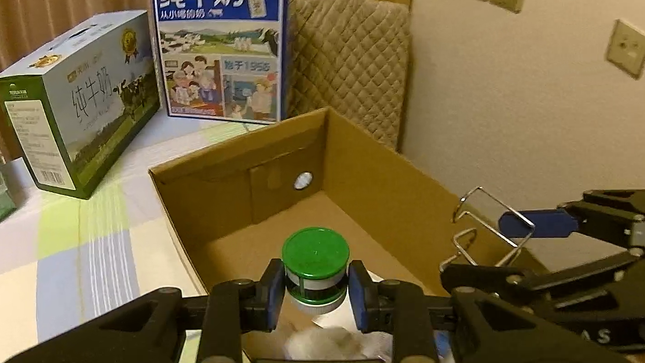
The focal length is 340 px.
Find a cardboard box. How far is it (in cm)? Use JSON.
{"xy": [79, 98], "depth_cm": 36.4}
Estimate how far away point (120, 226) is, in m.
0.387
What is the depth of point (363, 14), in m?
0.670
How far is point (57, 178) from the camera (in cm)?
38.9
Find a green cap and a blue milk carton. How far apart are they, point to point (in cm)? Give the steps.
Green cap: at (315, 253), depth ~ 14.2 cm
Blue milk carton: at (224, 19), depth ~ 46.0 cm
Gap across the image ~ 31.1 cm
Depth gap = 46.0 - 14.2 = 31.8 cm
Total distance = sqrt(gap across the image**2 + depth gap**2) = sqrt(31.1**2 + 31.8**2) = 44.5 cm
